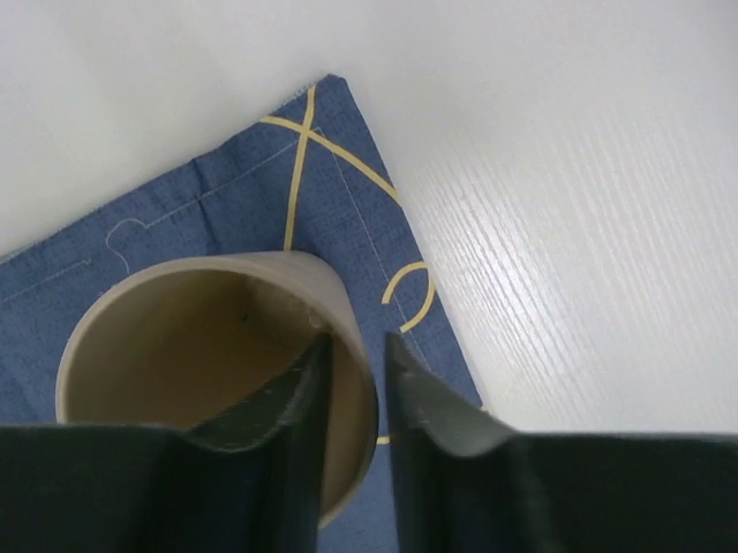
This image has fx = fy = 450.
How far must the fingertips go to be at the cup?
Around 7.6 cm.
